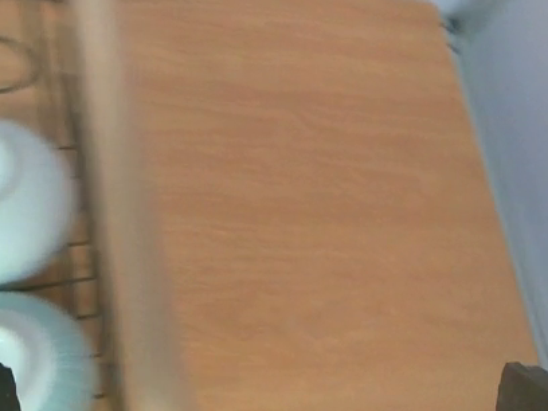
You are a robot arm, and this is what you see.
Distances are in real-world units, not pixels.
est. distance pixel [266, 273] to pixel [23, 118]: 23.2cm
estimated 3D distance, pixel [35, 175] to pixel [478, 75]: 50.4cm
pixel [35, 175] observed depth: 32.8cm
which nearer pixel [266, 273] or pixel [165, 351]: pixel [165, 351]
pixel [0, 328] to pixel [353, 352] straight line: 25.2cm
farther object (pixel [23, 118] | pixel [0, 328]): pixel [23, 118]
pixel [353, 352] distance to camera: 41.2cm
